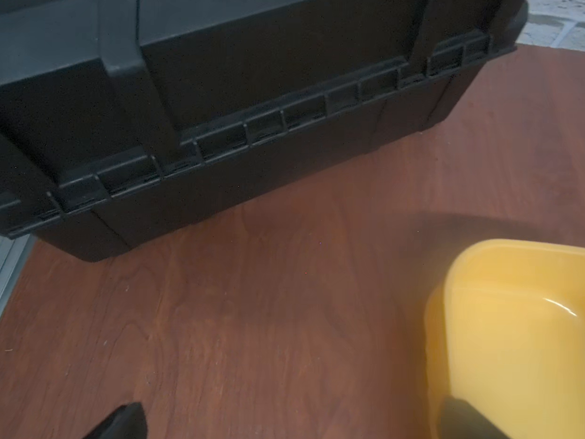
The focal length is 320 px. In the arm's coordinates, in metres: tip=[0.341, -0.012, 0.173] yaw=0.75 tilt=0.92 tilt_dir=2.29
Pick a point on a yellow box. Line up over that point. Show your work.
Yellow box: pixel (563, 341)
Spot straight below the gripper: (287, 403)
Offset right in the picture ≈ 0.232 m
Offset up in the picture ≈ 0.042 m
Picture right, in the arm's axes = (cos(yaw), sin(yaw)) = (cos(0.75), sin(0.75)) = (0.732, 0.682)
Picture up, in the arm's axes = (-sin(yaw), cos(yaw)) = (-0.682, 0.732)
Move = offset right × picture right + offset up × picture up = 0.232 × (0.732, 0.682) + 0.042 × (-0.682, 0.732) = (0.141, 0.189) m
Target = tip + move = (0.341, -0.012) + (0.141, 0.189) = (0.482, 0.177) m
Distance to move = √(0.141² + 0.189²) = 0.236 m
Lined up to begin with (within 0.02 m)? 0.236 ≥ 0.02, so no
